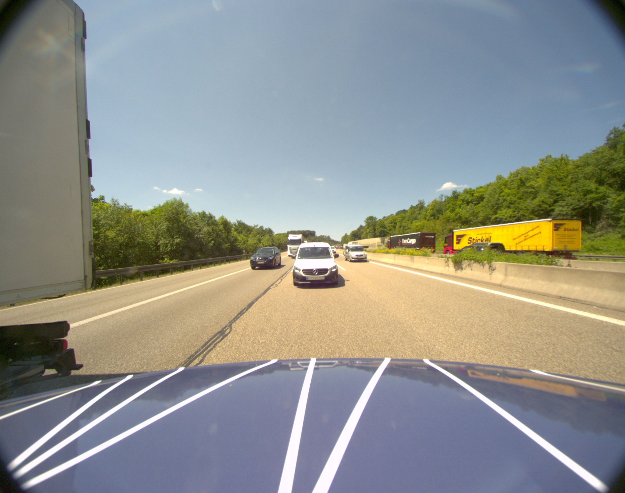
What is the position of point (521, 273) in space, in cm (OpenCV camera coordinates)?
(664, 78, 702)

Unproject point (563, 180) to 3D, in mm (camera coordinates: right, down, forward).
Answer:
(37012, -10087, 32522)

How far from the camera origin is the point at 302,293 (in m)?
8.01

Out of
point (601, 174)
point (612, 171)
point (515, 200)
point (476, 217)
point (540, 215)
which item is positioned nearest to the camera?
point (612, 171)

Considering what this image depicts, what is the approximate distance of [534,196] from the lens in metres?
33.9

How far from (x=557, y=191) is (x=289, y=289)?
43.7 meters

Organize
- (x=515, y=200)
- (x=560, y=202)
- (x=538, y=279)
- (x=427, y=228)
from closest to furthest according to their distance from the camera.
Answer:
(x=538, y=279)
(x=560, y=202)
(x=515, y=200)
(x=427, y=228)

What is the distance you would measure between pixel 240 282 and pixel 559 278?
37.2 feet

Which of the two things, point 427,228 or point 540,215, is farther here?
point 427,228

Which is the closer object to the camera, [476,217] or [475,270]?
[475,270]

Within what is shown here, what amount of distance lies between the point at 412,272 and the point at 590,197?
32050mm

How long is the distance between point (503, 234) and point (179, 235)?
37.6 metres

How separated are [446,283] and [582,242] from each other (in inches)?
752

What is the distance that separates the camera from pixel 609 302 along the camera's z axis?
486cm

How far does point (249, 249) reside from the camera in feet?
169

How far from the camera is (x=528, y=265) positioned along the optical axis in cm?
829

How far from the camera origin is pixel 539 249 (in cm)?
2082

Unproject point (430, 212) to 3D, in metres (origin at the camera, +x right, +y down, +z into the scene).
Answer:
(41.04, -12.89, 77.50)

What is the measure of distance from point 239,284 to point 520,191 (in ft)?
164

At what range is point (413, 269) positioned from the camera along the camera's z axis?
47.0 ft

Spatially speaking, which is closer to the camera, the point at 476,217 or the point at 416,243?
the point at 416,243

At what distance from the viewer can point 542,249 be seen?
2052 centimetres

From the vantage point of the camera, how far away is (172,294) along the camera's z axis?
27.8 feet
